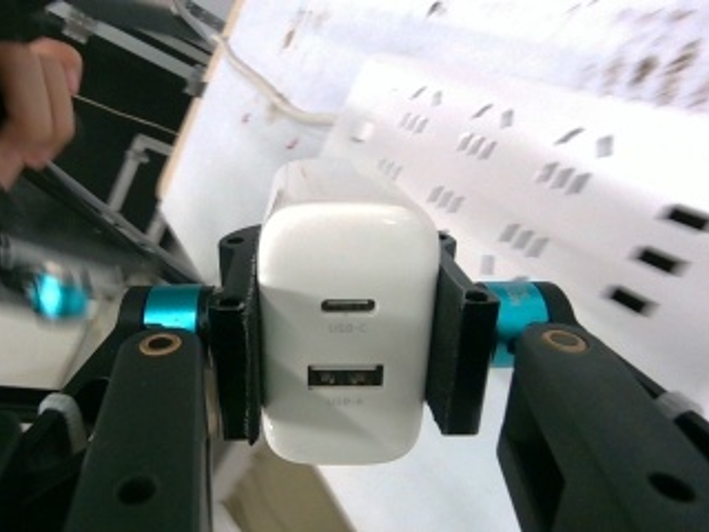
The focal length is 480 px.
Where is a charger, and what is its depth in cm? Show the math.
Location: (344, 326)
Opposite edges: (262, 312), (430, 312)
Size in the image = 430 - 262 = 168 px
Real size ≈ 3.2 cm
Depth = focal length · real size / size in the image = 480 · 3.2 / 168 = 9.1 cm
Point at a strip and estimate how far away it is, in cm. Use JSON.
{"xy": [572, 187], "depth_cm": 16.6}
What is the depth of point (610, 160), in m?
0.16
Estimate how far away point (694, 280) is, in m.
0.13
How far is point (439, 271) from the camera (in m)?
0.09
